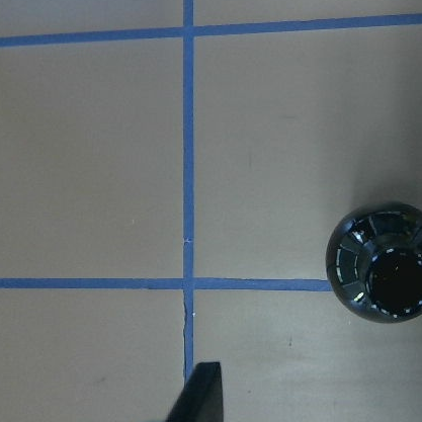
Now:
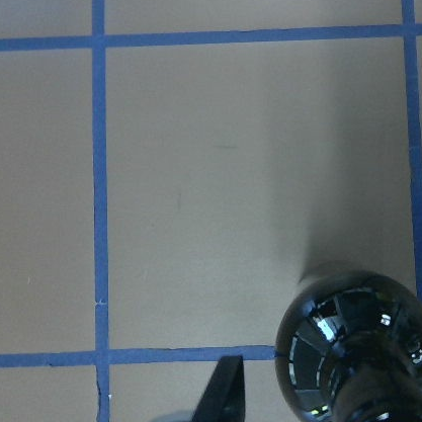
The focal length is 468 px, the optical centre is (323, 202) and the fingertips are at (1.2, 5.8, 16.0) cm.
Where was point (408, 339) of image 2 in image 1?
out of view
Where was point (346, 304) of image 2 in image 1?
[378, 221]
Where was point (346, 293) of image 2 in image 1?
[379, 214]
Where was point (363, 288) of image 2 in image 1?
[393, 211]
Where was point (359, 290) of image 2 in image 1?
[389, 213]
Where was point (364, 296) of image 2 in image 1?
[393, 216]
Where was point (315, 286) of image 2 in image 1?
[354, 212]
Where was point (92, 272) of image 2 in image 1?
[181, 216]
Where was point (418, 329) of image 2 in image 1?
out of view
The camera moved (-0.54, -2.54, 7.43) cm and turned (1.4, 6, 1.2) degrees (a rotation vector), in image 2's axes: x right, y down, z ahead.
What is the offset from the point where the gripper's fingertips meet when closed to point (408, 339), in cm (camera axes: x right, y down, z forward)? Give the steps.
Same point in image 1: out of view, so can't triangulate
Depth ~ 19.2 cm
Right of the camera = (x - centre x) * depth / focal length = (408 - 323) * 19.2 / 468 = 3.5 cm
Down from the camera = (y - centre y) * depth / focal length = (339 - 202) * 19.2 / 468 = 5.6 cm
Offset = (right, down, depth) - fingertips = (3.5, 5.6, 19.2) - (1.2, 5.8, 16.0) = (2.3, -0.2, 3.2) cm
Between the fingers? no
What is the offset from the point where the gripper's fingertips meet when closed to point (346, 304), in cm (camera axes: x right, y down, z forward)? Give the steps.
Same point in image 1: (378, 221)
Lens distortion: small
With the camera's turn undone = (378, 221) rotated by (-1.4, -6, -1.2) degrees = (329, 232)
Disparity in y = 232 - 304 = -72 px
Pixels from centre = 232 - 202 = 30 px
Depth = (focal length * move down - pixels from centre * move ahead) / disparity = (468 * (-2.54) - 30 * 7.43) / (-72) = (-1188.72 - 222.9) / (-72) = -1411.62 / (-72) = 19.6 cm
Right of the camera = (x - centre x) * depth / focal length = (346 - 323) * 19.6 / 468 = 1.0 cm
Down from the camera = (y - centre y) * depth / focal length = (304 - 202) * 19.6 / 468 = 4.3 cm
Offset = (right, down, depth) - fingertips = (1.0, 4.3, 19.6) - (1.2, 5.8, 16.0) = (-0.2, -1.5, 3.6) cm
Between the fingers? no
